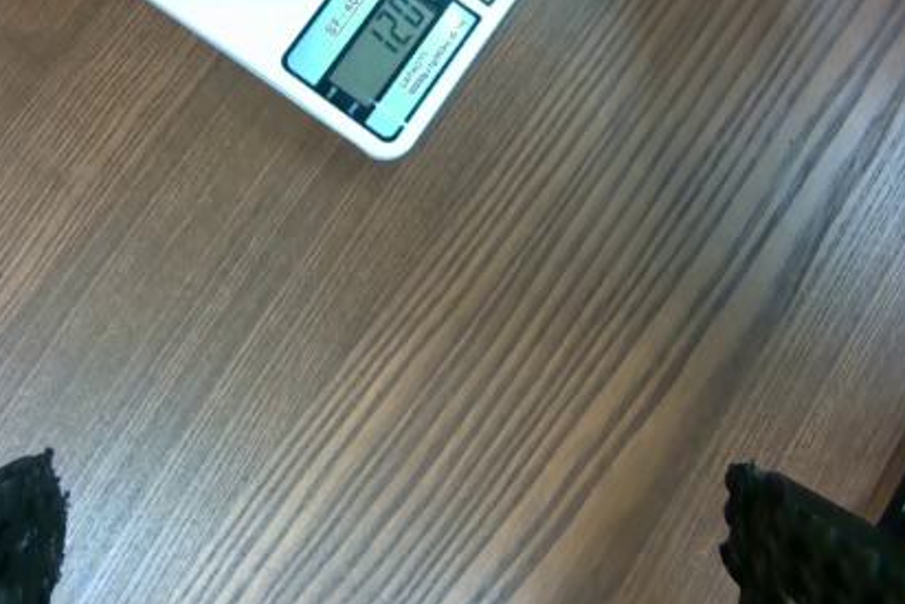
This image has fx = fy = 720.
Operator: Check whether the end effector's approach axis comes within 2.3cm of the scale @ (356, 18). Return a boolean.
Robot: False
Operator: Tell me how much farther the gripper must advance to line up with the scale. Measure in cm. A rough figure will do. Digits only.
Robot: 23
